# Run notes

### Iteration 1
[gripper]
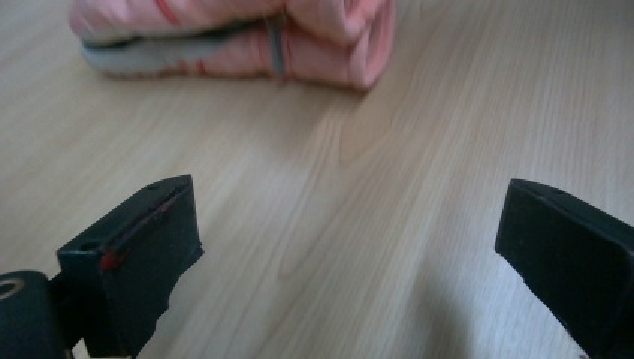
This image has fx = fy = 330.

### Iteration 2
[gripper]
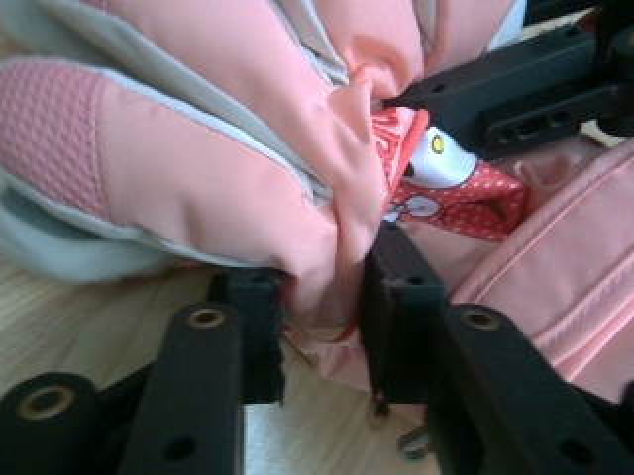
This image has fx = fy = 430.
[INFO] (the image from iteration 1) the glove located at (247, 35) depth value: 17.6 cm
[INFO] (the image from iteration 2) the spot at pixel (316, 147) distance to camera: 7.6 cm
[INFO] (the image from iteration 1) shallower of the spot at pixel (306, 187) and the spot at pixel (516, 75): The spot at pixel (306, 187)
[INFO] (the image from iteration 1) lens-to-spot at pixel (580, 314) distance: 6.9 cm
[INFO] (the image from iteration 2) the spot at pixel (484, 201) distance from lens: 10.3 cm
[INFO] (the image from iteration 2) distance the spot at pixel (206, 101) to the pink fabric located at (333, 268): 4.0 cm
